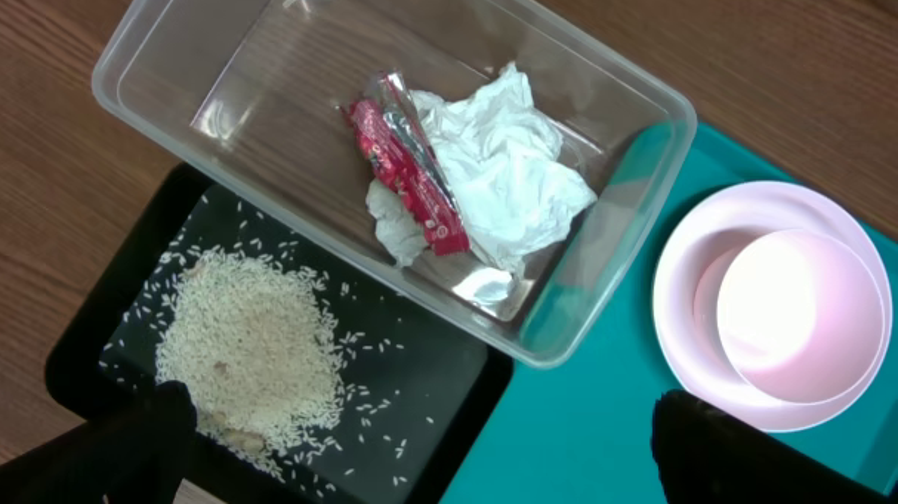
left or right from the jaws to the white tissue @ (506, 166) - Right
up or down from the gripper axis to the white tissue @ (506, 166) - Down
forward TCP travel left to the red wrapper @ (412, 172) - 24cm
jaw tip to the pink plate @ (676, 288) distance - 33cm
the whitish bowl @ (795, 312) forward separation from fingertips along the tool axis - 24cm
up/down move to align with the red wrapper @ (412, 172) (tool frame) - Down by 3cm
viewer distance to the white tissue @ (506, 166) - 34cm
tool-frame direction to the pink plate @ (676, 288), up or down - Down
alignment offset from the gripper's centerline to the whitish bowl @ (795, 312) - Right by 29cm; down by 14cm
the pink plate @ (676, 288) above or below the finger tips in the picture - Above
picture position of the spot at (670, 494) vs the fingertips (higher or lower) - Lower
